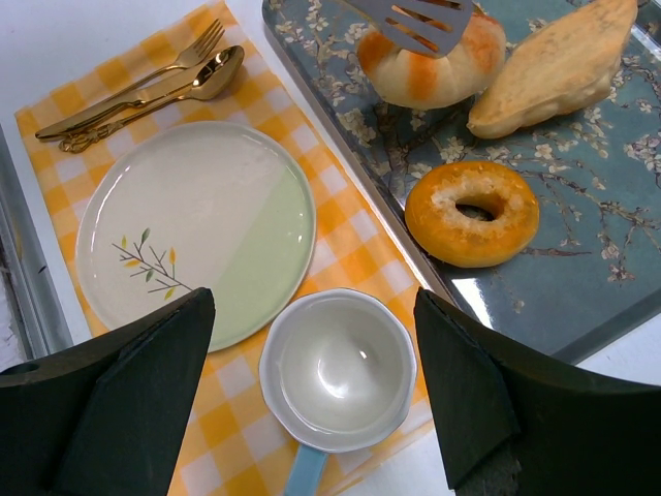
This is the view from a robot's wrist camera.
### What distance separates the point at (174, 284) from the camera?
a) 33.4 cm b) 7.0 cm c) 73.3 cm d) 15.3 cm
a)

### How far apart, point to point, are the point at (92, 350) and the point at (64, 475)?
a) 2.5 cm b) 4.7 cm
a)

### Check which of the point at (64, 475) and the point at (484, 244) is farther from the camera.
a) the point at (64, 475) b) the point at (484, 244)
b)

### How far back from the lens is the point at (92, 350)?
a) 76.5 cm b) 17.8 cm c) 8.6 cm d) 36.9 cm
c)

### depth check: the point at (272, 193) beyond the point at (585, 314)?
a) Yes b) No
a)

